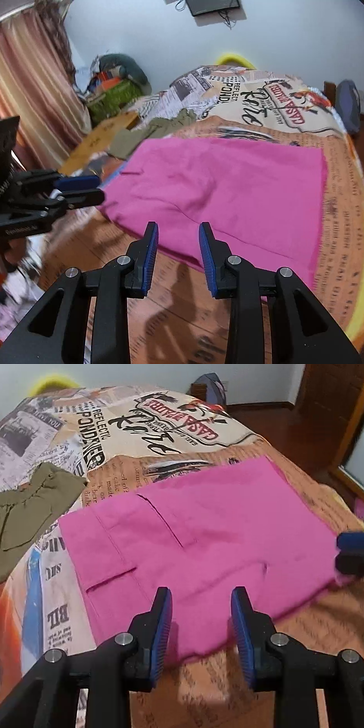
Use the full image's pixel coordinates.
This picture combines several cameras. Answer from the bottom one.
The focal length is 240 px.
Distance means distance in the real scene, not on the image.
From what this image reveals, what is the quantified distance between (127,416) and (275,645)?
0.627 metres

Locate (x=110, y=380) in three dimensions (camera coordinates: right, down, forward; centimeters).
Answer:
(-46.7, -101.3, 117.0)

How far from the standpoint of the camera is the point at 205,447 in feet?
1.471

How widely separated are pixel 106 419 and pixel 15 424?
0.280 metres

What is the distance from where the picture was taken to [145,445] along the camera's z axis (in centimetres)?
41.9

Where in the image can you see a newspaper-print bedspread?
[77, 427]

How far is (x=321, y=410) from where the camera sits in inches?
64.31

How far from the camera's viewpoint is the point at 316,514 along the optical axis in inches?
12.88

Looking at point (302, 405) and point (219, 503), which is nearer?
point (219, 503)

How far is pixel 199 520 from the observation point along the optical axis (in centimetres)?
24.6

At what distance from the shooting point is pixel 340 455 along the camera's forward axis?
114.1 centimetres

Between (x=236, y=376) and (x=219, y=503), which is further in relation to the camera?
(x=236, y=376)

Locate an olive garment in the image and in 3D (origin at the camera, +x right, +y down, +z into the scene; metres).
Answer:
(6, 528), at (-0.325, -0.027, 0.353)

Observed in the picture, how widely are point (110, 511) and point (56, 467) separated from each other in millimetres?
285

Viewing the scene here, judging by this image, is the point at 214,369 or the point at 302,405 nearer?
the point at 214,369

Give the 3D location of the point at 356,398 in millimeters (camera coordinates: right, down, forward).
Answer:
(1380, -1175, 1250)

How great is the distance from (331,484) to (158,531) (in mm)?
1427

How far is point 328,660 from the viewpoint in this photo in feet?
0.215

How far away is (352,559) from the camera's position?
12.8 cm
